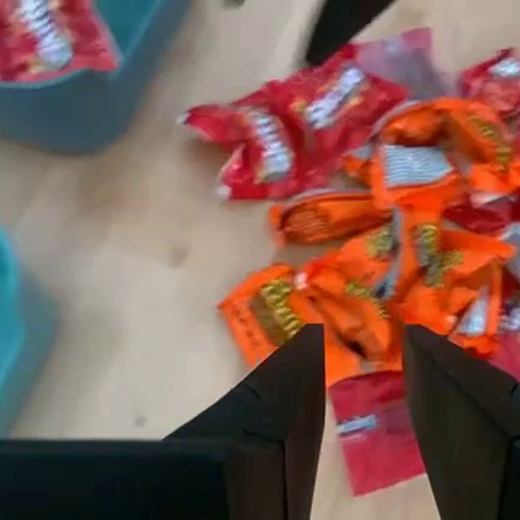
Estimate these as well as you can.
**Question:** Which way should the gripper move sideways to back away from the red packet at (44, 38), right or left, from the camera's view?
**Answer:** right

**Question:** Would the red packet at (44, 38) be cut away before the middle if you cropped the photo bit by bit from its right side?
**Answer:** no

